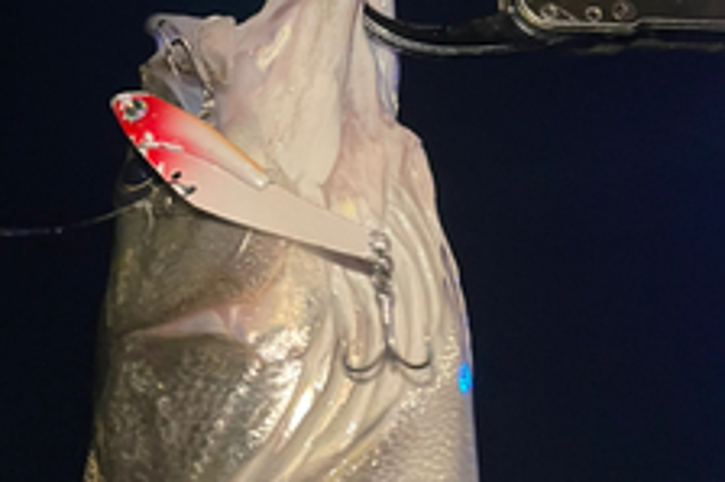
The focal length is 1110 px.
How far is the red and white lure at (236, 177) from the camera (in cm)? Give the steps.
Opposite edges: (111, 100), (378, 268)
Physical size ~ 7.3 cm
Apparent size = sqrt((378 - 111)**2 + (268 - 100)**2) = 315 px
Depth = focal length * physical size / apparent size = 1110 * 7.3 / 315 = 25.7 cm
